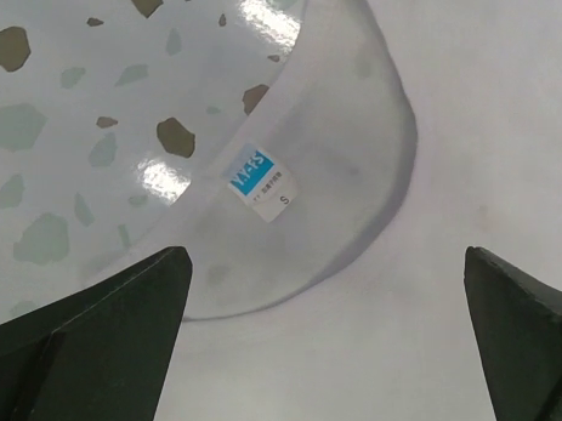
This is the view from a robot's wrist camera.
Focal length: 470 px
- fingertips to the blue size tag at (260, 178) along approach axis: 0.062m.
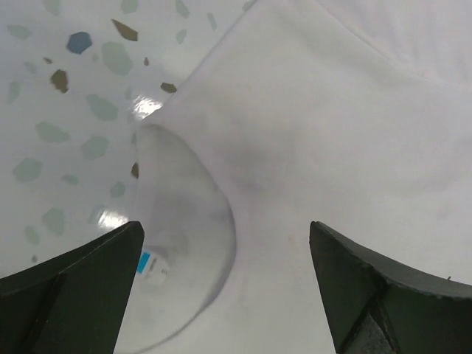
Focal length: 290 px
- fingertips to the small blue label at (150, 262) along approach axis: 0.008m.
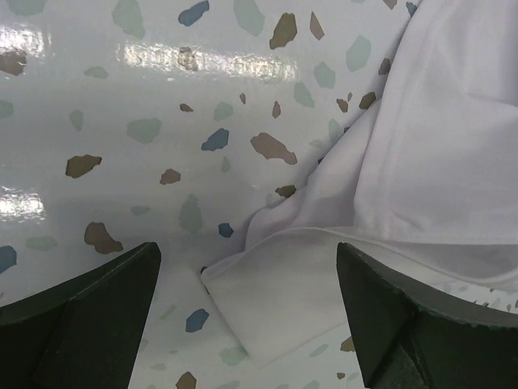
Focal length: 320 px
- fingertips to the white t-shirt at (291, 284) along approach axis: 0.007m.
